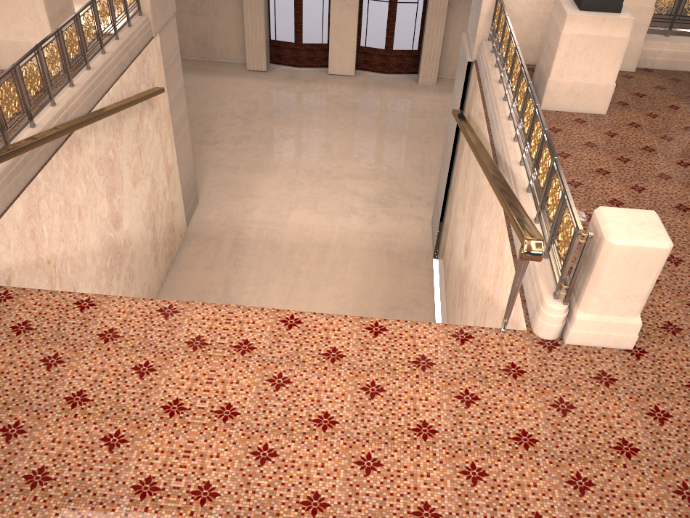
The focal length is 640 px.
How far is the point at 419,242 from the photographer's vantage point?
33.9 ft

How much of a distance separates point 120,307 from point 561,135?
15.3 ft

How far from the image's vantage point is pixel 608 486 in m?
3.30

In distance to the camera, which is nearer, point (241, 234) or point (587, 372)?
point (587, 372)

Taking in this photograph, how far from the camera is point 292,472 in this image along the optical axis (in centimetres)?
328

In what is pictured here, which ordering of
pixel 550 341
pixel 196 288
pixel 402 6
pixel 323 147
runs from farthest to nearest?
pixel 402 6, pixel 323 147, pixel 196 288, pixel 550 341

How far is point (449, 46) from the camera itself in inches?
609

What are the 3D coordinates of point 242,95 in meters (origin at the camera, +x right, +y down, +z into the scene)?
(-2.24, -3.53, 14.49)

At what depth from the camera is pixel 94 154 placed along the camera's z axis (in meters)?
6.71

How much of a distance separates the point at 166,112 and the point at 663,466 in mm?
7614

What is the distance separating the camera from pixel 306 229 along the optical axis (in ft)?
34.3

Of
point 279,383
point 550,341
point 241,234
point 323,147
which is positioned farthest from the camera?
point 323,147

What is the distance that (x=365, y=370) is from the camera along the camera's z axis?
390 cm

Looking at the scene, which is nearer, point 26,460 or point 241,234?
point 26,460

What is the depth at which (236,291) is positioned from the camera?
911 cm

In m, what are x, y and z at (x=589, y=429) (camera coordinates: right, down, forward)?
(1.41, 0.98, 3.62)

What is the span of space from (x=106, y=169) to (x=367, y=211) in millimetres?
4913

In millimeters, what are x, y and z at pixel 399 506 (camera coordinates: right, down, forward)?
(281, 1256, 3145)

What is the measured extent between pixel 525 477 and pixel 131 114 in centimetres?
626

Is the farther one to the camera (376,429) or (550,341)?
(550,341)

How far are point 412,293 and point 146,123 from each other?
4206 mm

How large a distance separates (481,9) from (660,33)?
29.9 ft

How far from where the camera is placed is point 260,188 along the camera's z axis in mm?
11402
